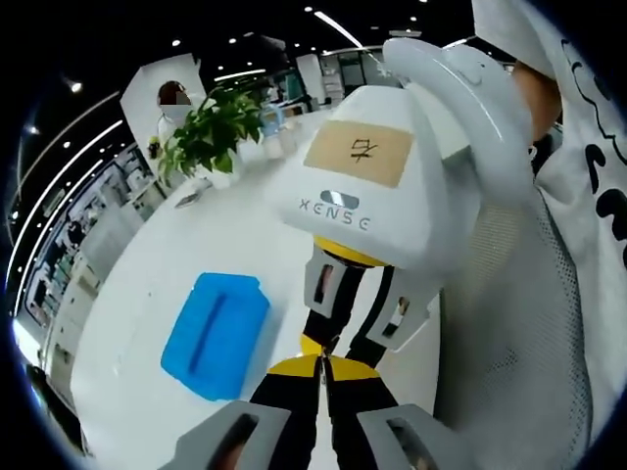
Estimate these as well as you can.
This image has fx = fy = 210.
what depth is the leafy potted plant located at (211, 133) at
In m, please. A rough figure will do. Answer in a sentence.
The range from the camera to the leafy potted plant located at (211, 133) is 0.43m.
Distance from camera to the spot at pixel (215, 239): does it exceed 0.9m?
no
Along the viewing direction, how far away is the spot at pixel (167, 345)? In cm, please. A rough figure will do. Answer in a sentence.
The camera sees the spot at pixel (167, 345) at a depth of 21cm.
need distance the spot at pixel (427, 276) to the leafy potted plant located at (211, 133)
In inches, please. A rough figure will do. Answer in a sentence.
The spot at pixel (427, 276) and the leafy potted plant located at (211, 133) are 23in apart.
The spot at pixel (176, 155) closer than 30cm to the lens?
no
